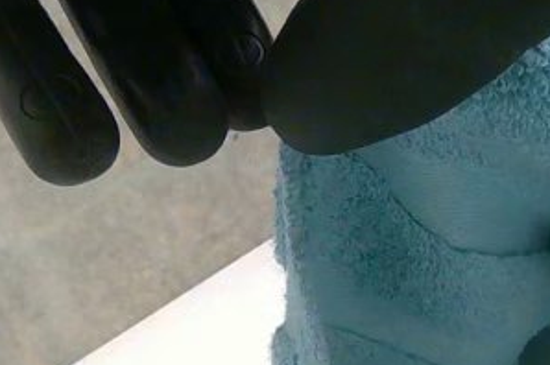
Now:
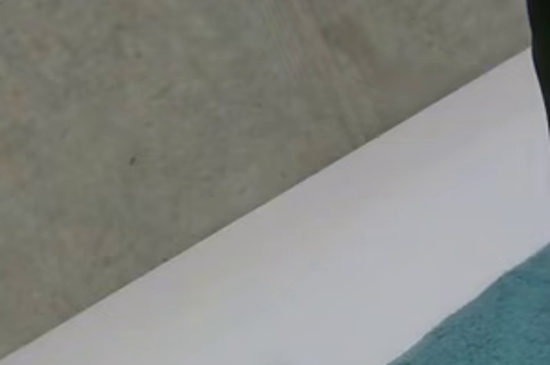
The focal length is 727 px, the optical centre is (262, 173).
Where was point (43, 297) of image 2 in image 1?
[154, 275]
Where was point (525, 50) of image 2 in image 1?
out of view
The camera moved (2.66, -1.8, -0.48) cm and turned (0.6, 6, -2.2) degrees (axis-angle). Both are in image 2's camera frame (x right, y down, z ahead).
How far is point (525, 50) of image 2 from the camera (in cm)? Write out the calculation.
Match in image 1: out of view, so can't triangulate
Estimated depth ~ 76.7 cm
